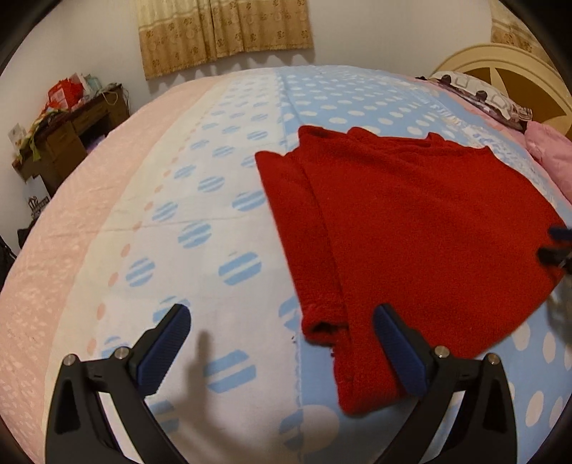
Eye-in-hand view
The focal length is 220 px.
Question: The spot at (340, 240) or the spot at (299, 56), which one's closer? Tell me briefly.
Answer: Pretty sure it's the spot at (340, 240).

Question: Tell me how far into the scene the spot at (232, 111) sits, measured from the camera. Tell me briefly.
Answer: Its depth is about 34.1 centimeters.

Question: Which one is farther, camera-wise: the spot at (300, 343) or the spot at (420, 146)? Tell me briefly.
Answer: The farther one is the spot at (420, 146).

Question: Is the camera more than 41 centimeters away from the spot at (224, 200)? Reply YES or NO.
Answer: NO

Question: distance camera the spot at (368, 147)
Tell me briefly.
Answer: 18.7 centimeters, roughly.

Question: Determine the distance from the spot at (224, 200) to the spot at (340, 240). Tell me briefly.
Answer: Around 11.1 centimeters, point to point.

